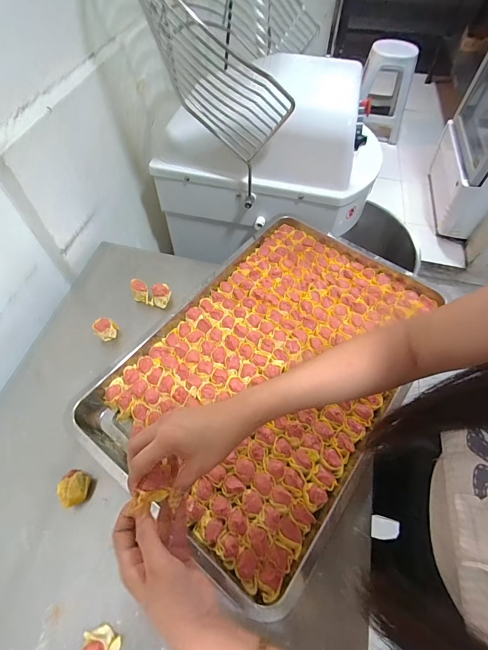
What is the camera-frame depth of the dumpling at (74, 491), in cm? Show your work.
Edge pixels: (74, 469), (74, 507)
True size parallel to the image plane ≈ 5.3 cm
Apparent size = 507 - 469 = 38 px
Focal length ≈ 330 px
Depth = focal length * true size / apparent size = 330 * 5.3 / 38 = 46.0 cm
